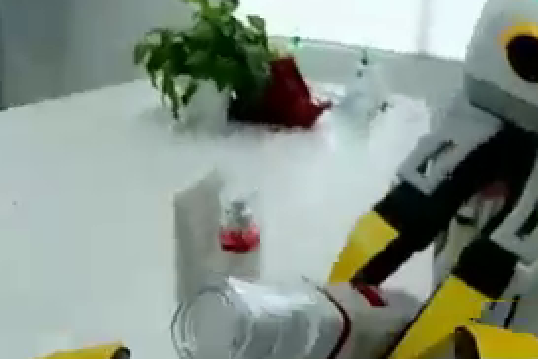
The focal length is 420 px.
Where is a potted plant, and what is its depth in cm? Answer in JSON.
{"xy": [213, 64], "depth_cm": 100.2}
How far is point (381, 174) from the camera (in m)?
0.88
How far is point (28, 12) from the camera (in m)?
3.06
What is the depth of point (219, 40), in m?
1.01
